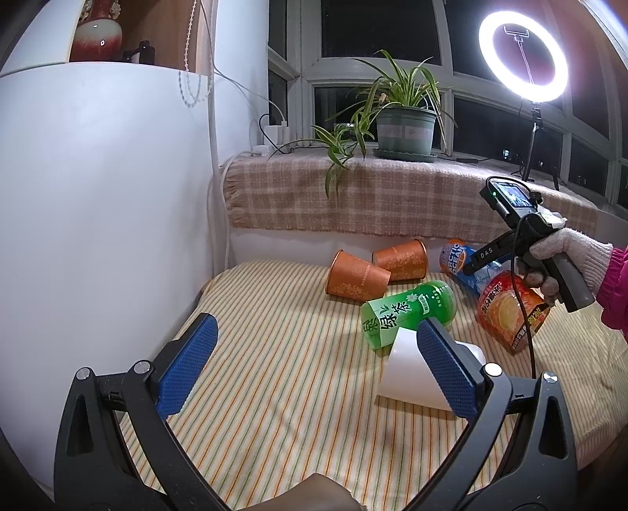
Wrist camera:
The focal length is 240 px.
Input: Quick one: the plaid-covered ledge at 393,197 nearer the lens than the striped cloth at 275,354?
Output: nope
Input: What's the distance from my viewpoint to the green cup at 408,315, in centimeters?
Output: about 25.3 cm
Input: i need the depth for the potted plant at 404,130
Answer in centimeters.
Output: about 43.2 cm
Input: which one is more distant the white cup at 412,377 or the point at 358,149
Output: the point at 358,149
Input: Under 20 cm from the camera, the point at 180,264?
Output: nope
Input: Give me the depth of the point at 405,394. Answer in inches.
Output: about 7.0 in
